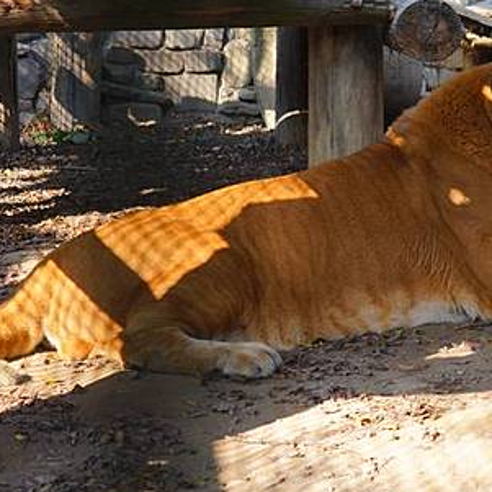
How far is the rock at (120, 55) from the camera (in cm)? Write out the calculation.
Edge pixels: (104, 58), (140, 58)
Physical span ≈ 36.0 cm
Apparent span = 140 − 104 = 36 px
Focal length ≈ 1420 px
Distance = focal length × physical span / apparent span = 1420 × 36.0 / 36 = 1420.0 cm
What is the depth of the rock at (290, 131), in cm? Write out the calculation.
Edge pixels: (290, 110), (290, 147)
Physical span ≈ 30.0 cm
Apparent span = 147 − 110 = 37 px
Distance = focal length × physical span / apparent span = 1420 × 30.0 / 37 = 1151.4 cm
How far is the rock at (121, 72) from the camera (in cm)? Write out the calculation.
Edge pixels: (103, 69), (140, 73)
Physical span ≈ 38.2 cm
Apparent span = √((140 − 103)² + (73 − 69)²) = 37 px
Distance = focal length × physical span / apparent span = 1420 × 38.2 / 37 = 1466.1 cm
